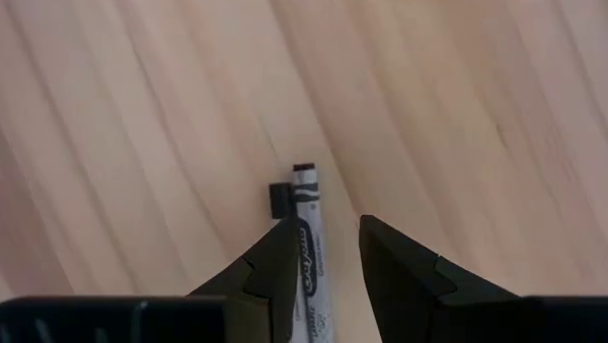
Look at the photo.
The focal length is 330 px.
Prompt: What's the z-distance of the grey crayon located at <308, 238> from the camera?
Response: 12 cm.

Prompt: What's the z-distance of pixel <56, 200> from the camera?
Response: 13 cm.

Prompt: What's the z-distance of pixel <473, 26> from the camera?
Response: 13 cm.

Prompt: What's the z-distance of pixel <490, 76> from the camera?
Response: 13 cm.

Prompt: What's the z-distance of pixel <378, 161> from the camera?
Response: 13 cm.

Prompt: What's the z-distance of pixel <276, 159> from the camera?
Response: 13 cm.

